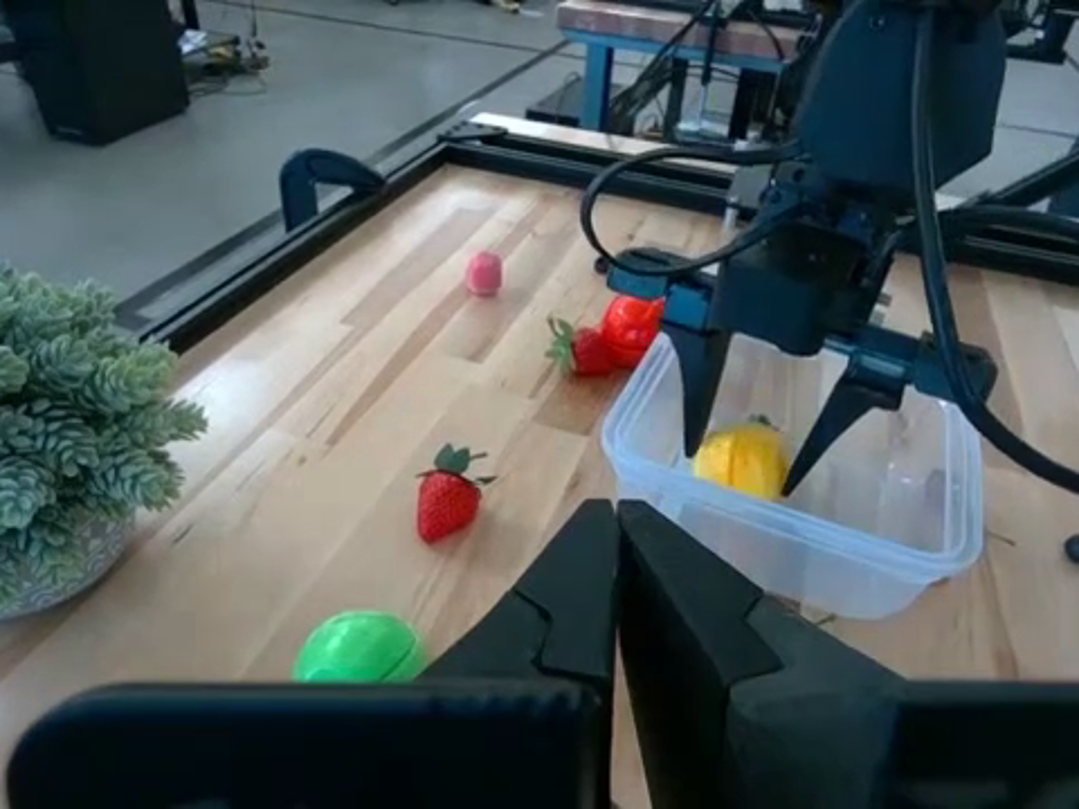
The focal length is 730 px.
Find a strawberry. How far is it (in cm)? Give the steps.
Location: (448, 506)
Endpoints: (425, 541), (469, 452)
Apparent size = √((469 − 425)² + (541 − 452)²) = 99 px
Actual size ≈ 5.2 cm
Depth = focal length × actual size ÷ apparent size = 730 × 5.2 ÷ 99 = 38.3 cm
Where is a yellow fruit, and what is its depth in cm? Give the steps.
Location: (742, 461)
Endpoints: (705, 440), (788, 468)
Apparent size = √((788 − 705)² + (468 − 440)²) = 88 px
Actual size ≈ 4.6 cm
Depth = focal length × actual size ÷ apparent size = 730 × 4.6 ÷ 88 = 38.2 cm
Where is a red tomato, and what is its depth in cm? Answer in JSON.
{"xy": [617, 326], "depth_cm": 48.7}
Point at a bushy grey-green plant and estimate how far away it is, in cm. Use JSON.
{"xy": [7, 416], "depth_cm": 25.6}
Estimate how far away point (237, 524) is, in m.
0.369
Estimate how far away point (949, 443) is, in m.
0.353
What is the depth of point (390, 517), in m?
0.381
